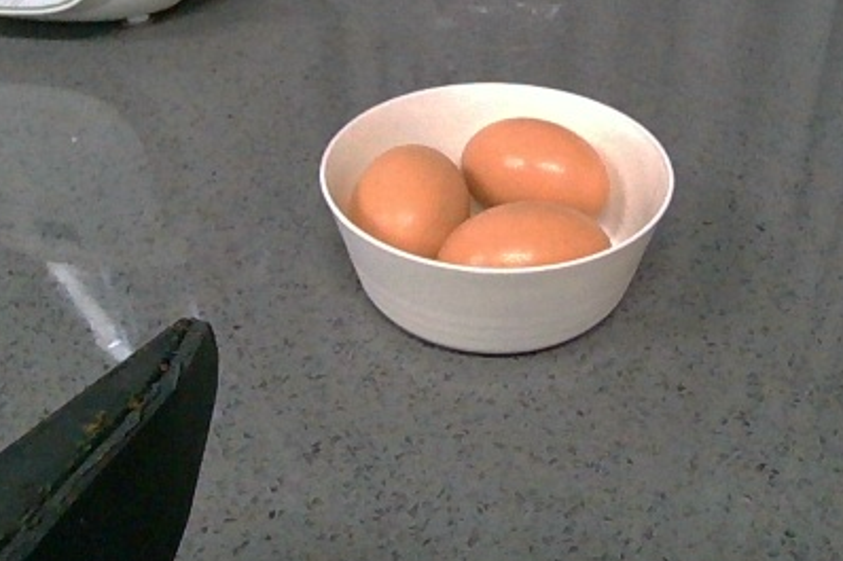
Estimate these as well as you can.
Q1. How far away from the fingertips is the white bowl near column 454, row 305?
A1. ~0.155 metres

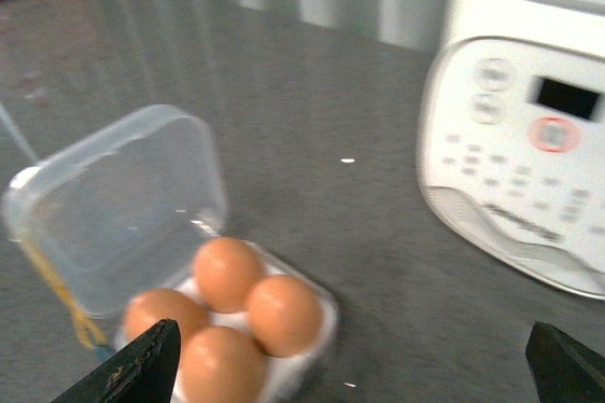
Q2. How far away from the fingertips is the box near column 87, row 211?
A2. ~0.163 metres

